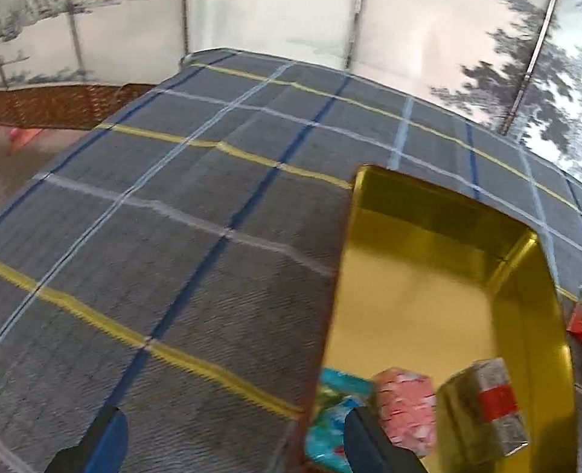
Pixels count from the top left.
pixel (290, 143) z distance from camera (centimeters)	39.4
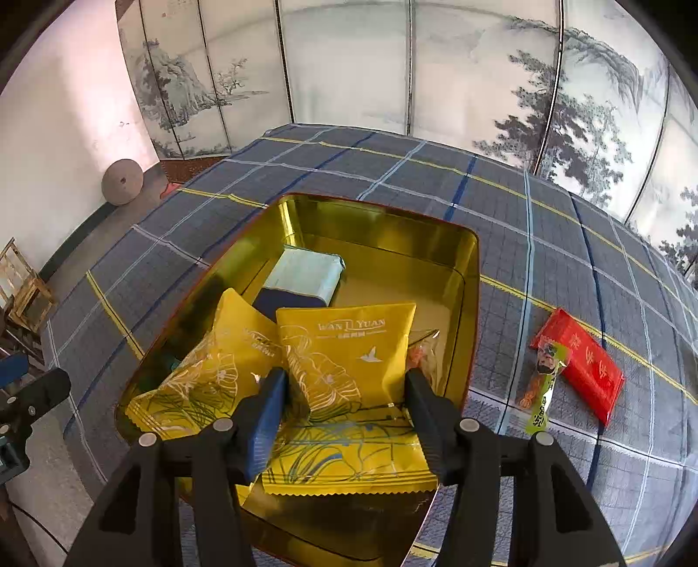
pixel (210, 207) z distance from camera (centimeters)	32.0
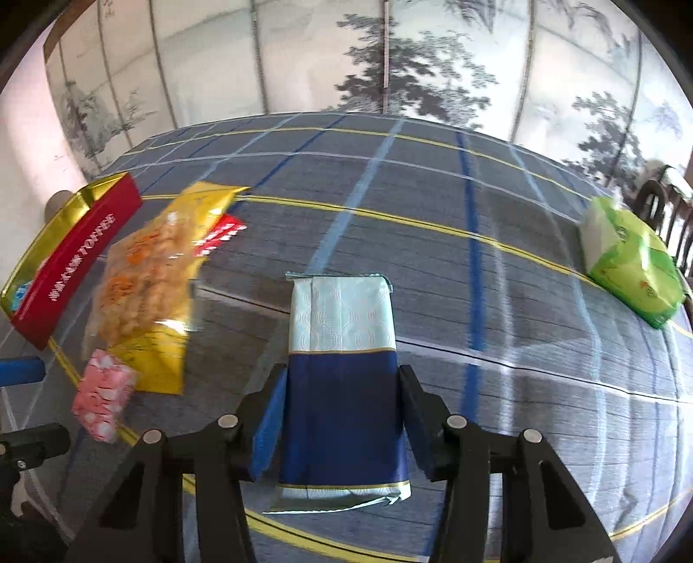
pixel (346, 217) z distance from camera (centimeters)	20.4
